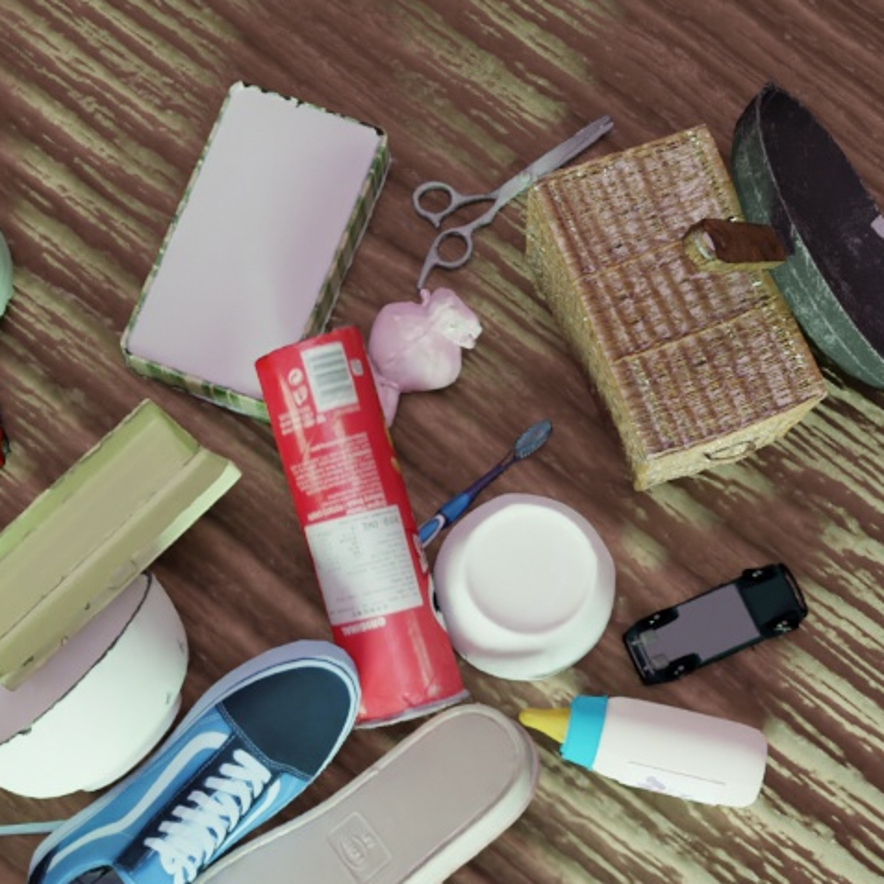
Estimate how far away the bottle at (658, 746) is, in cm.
101.9
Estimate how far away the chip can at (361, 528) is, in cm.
101.8
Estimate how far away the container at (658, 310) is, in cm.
104.3
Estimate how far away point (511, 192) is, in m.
1.109
